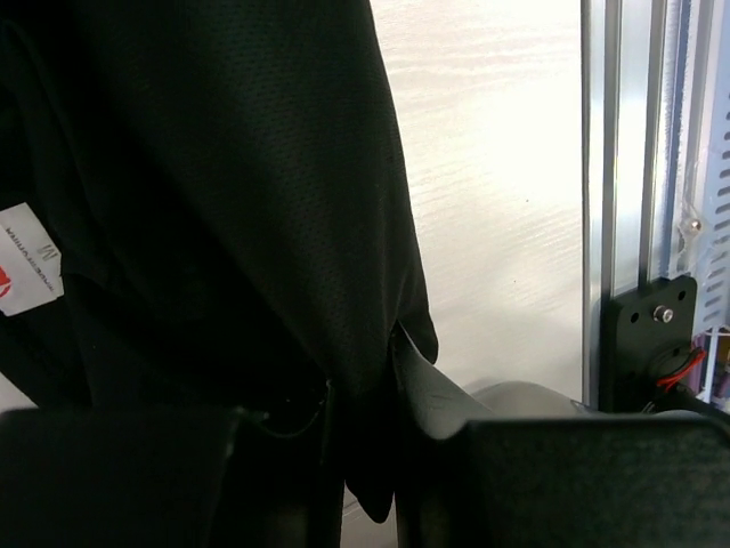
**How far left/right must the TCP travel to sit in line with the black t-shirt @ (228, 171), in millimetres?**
For the black t-shirt @ (228, 171): 32 mm left.

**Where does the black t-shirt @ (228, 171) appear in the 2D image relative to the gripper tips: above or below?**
In the 2D image, the black t-shirt @ (228, 171) is above the gripper tips.

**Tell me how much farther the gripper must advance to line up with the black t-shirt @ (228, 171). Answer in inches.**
Something like 0.2 in.

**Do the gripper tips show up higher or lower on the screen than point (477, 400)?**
In the shot, the gripper tips appear higher than point (477, 400).

